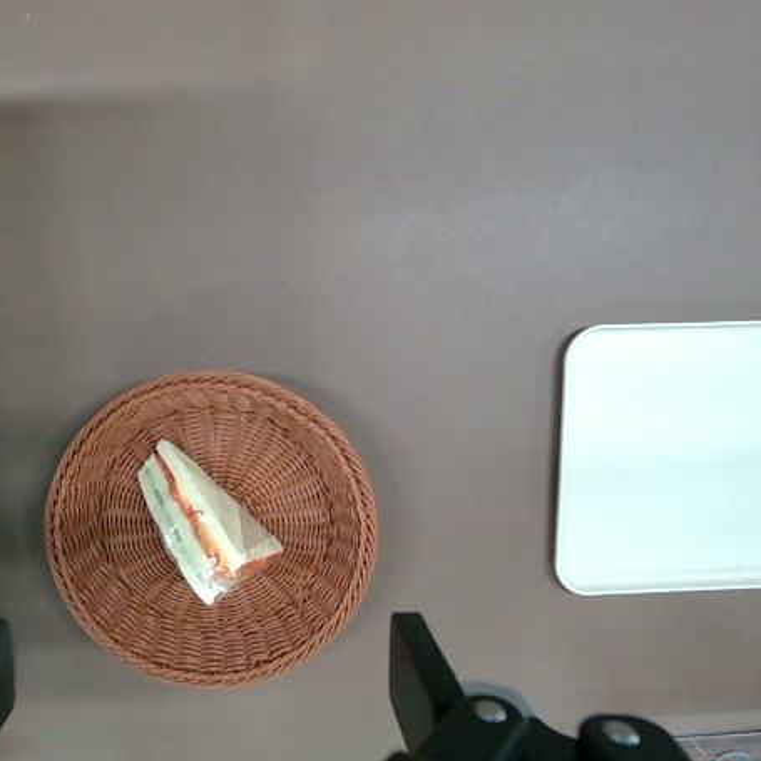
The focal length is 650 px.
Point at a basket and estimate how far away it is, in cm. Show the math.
Pixel: (97, 569)
Endpoints: (45, 529), (377, 529)
Size in the image = 377 - 45 = 332 px
Actual size ≈ 29.0 cm
Distance = focal length × actual size / size in the image = 650 × 29.0 / 332 = 56.8 cm
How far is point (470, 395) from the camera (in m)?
0.61
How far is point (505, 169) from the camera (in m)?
0.58
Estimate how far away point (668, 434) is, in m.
0.62
